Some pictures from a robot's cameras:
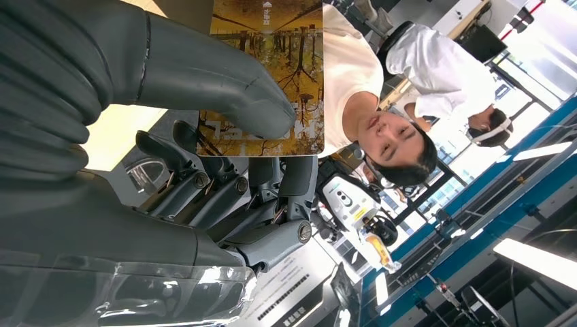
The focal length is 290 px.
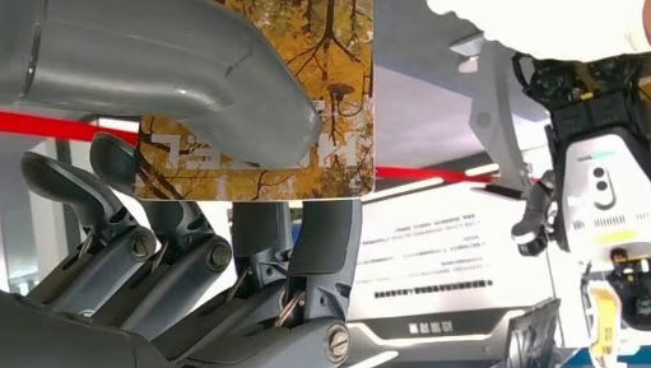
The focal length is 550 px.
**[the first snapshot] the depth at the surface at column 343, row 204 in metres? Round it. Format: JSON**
{"estimate_m": 2.0}

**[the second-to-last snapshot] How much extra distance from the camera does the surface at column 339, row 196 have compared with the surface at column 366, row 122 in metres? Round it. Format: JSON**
{"estimate_m": 1.2}

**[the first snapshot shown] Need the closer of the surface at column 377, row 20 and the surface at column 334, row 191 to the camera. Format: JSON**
{"estimate": "surface at column 377, row 20"}

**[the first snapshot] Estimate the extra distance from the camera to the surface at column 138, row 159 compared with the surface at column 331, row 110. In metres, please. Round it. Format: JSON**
{"estimate_m": 1.2}

